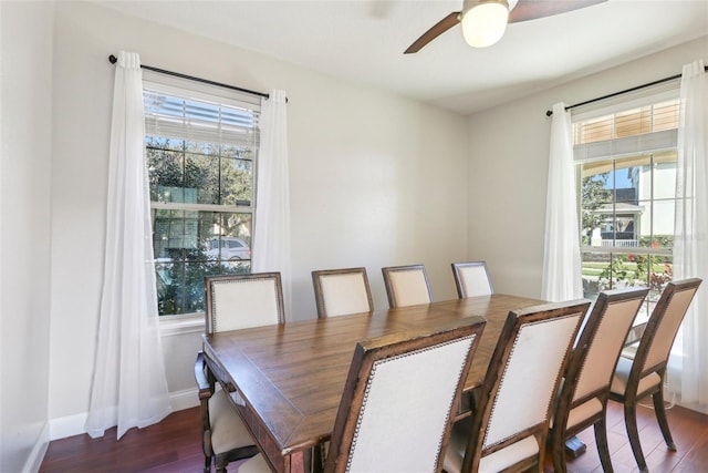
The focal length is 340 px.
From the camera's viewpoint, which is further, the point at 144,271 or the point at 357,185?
the point at 357,185

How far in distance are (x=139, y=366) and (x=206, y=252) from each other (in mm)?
865

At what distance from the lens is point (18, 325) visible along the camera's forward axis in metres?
1.47

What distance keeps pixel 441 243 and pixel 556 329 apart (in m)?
2.76

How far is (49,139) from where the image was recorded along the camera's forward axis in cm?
196

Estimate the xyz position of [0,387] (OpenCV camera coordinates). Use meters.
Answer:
(-1.36, 0.58, 1.30)

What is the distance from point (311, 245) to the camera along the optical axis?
9.88 ft

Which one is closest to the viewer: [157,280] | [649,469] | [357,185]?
[649,469]

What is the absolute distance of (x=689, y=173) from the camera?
7.94 ft

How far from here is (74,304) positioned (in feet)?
6.82

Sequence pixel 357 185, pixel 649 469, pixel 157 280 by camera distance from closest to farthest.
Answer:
1. pixel 649 469
2. pixel 157 280
3. pixel 357 185

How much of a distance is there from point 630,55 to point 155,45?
360 centimetres

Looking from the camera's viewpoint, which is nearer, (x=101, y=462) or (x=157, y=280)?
(x=101, y=462)

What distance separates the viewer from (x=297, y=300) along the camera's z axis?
115 inches

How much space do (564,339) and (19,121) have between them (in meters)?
2.44

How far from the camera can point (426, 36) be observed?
1.86 meters

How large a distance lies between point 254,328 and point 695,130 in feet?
10.7

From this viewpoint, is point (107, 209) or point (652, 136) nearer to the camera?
point (107, 209)

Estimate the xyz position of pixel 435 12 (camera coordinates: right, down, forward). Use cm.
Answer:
(52, -144, 216)

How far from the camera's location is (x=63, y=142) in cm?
204

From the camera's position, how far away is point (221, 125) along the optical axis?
2584mm

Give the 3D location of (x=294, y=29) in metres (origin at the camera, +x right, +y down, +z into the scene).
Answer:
(-0.42, -1.46, 2.38)

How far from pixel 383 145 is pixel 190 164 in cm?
184
